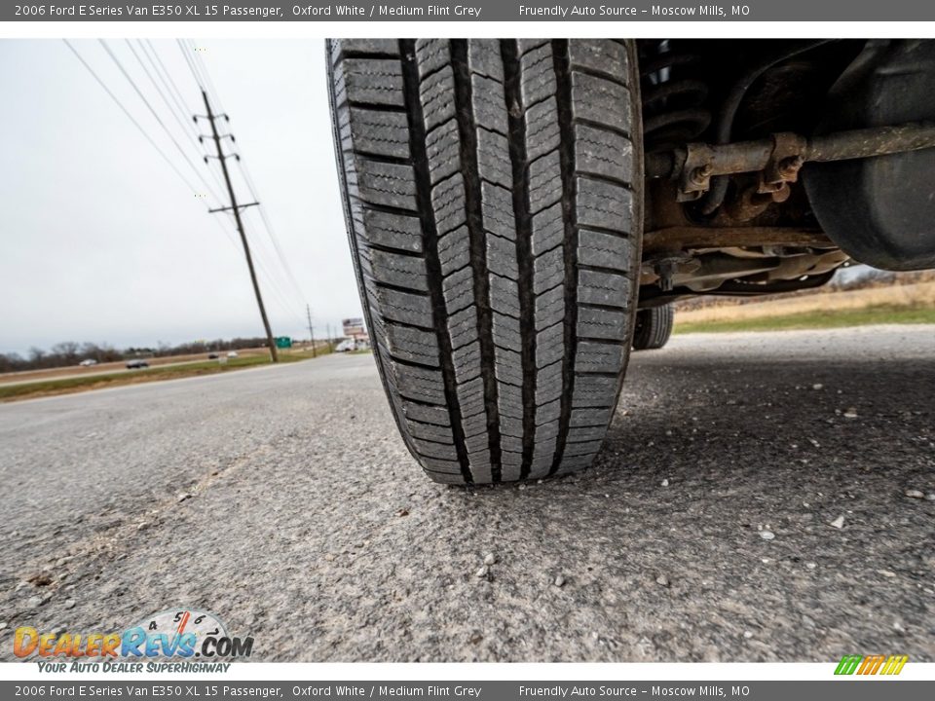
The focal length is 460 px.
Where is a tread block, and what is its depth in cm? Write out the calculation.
Position in the image: (389, 229)
Endpoints: (354, 218), (421, 239)
Size in pixels = √((421 − 354)² + (239 − 218)²) = 70 px
Real size ≈ 5.3 cm
Distance from the camera = focal length × real size ÷ size in pixels = 460 × 5.3 ÷ 70 = 34.8 cm
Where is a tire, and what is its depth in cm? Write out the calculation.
Position in the image: (492, 241)
Endpoints: (472, 39), (519, 479)
Size in pixels = √((519 − 472)² + (479 − 39)²) = 443 px
Real size ≈ 34.1 cm
Distance from the camera = focal length × real size ÷ size in pixels = 460 × 34.1 ÷ 443 = 35.4 cm
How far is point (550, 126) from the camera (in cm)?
33.8
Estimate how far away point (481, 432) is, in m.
0.419
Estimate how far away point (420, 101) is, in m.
0.334
